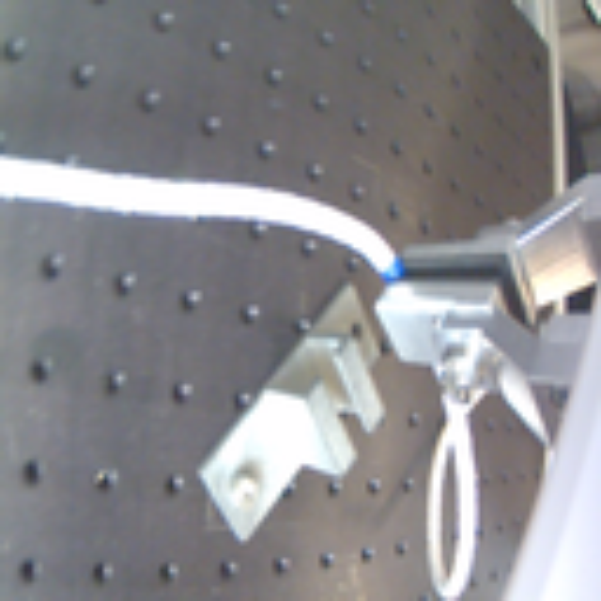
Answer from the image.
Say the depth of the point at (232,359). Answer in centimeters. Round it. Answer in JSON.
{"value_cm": 18}
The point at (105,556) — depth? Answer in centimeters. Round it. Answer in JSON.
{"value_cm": 15}
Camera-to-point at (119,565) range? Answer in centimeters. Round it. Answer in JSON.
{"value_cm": 15}
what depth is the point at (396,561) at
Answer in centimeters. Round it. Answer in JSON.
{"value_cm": 23}
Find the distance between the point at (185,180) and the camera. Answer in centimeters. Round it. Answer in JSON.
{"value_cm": 17}
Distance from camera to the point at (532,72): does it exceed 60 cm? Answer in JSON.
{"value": false}
